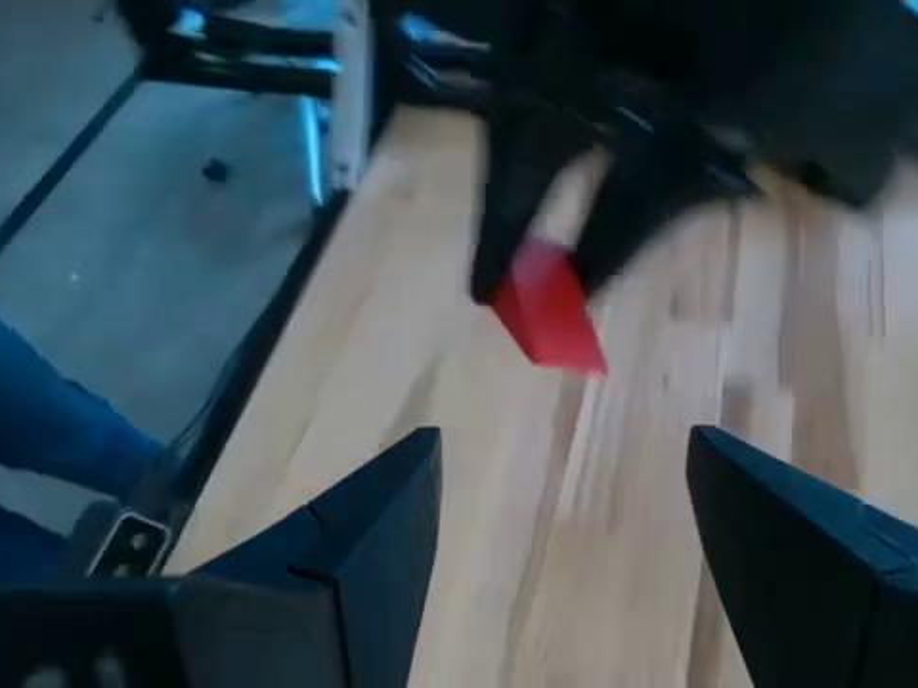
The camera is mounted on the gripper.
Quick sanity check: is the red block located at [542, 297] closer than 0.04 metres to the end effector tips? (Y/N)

N

